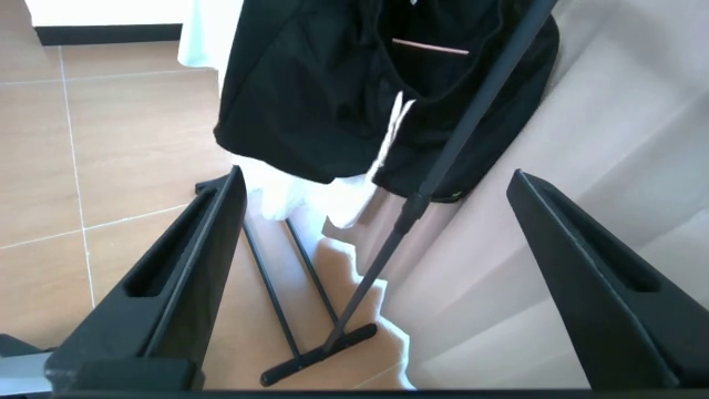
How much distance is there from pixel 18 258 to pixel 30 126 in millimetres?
587

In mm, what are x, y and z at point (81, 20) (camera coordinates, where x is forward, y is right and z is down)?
(1670, -1279, -851)

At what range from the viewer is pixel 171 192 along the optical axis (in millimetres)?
1332

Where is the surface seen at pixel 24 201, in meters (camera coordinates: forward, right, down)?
(1.176, -1.088, 0.004)

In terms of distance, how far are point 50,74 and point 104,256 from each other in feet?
3.192

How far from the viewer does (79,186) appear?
1256mm

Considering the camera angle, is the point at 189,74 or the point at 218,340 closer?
the point at 218,340

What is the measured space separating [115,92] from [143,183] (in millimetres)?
536

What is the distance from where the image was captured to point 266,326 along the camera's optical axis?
1181mm

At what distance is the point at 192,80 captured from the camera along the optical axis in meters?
1.704

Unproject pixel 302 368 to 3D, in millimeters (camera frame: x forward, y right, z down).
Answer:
(1116, -151, 530)

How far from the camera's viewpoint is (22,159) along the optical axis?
1.268 metres

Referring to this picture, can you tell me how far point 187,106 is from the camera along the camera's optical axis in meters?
1.598

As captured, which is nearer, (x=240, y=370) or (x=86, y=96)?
(x=240, y=370)

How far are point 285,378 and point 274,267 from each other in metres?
0.375

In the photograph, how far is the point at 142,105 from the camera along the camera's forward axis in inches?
60.66

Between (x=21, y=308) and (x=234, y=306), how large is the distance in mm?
575

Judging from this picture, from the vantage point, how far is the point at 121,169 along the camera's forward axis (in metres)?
1.339

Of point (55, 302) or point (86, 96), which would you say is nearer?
point (55, 302)

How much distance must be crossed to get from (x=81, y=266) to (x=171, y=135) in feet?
2.024

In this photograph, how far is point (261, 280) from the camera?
1.263 metres
